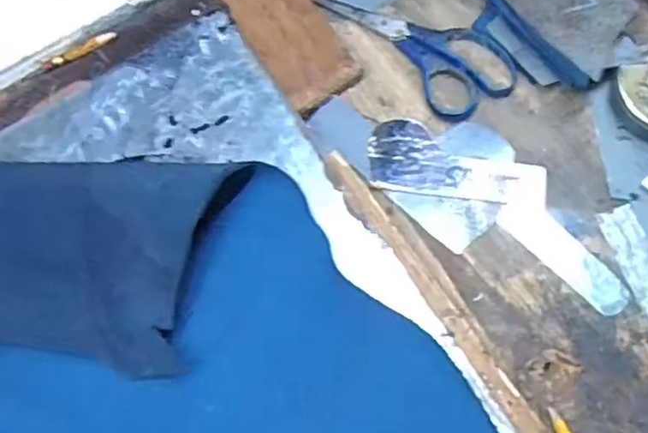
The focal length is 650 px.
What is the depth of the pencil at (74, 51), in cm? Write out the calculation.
Opposite edges: (41, 67), (117, 34)
Real size across the view: about 6.2 cm
Apparent size = sqrt((117 - 41)^2 + (67 - 34)^2) = 83 px
Distance from the camera = focal length * real size / apparent size = 650 * 6.2 / 83 = 48.6 cm
